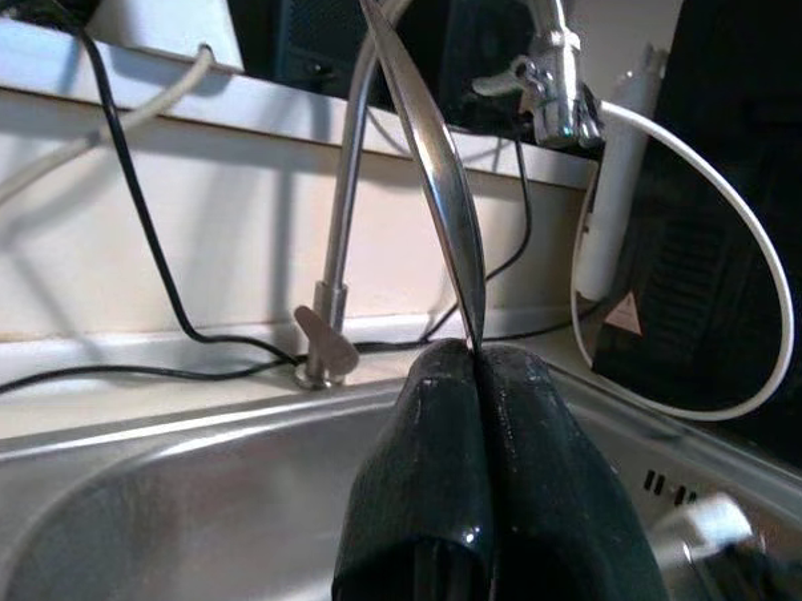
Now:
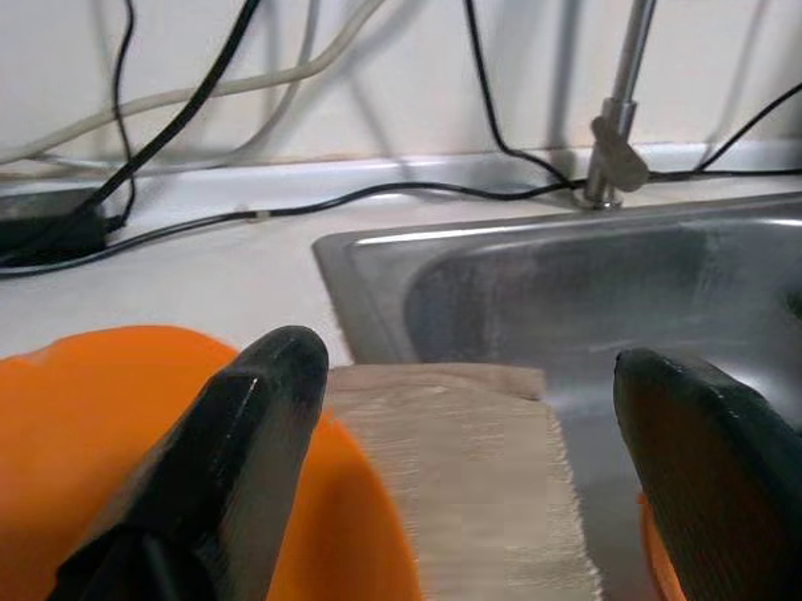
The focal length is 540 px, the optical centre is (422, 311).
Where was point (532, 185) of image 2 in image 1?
[254, 360]
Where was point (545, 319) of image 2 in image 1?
[259, 516]
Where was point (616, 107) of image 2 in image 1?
[327, 291]
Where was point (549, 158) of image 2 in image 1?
[271, 333]
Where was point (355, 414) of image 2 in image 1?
out of view
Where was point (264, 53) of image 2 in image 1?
out of view
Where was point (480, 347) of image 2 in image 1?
[176, 562]
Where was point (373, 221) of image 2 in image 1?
[32, 419]
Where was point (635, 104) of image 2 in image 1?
[345, 289]
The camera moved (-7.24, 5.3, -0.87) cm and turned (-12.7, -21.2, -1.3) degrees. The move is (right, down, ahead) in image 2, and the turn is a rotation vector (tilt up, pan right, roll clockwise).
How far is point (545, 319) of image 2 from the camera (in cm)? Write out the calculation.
In image 1: (259, 516)
Lens distortion: small
With the camera's turn undone = (259, 516) rotated by (12.7, 21.2, 1.3) degrees = (465, 380)
Parallax in x = 465 - 545 = -80 px
Pixels from centre = 465 - 422 = 43 px
Depth = (focal length × move right - pixels from centre × move ahead) / parallax = (540 × (-7.24) - 43 × (-0.87)) / (-80) = (-3909.6 - (-37.41)) / (-80) = -3872.19 / (-80) = 48.4 cm
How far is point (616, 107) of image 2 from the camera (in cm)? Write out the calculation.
In image 1: (327, 291)
Lens distortion: small
With the camera's turn undone = (327, 291) rotated by (12.7, 21.2, 1.3) degrees = (532, 166)
Parallax in x = 532 - 616 = -84 px
Pixels from centre = 532 - 422 = 110 px
Depth = (focal length × move right - pixels from centre × move ahead) / parallax = (540 × (-7.24) - 110 × (-0.87)) / (-84) = (-3909.6 - (-95.7)) / (-84) = -3813.9 / (-84) = 45.4 cm
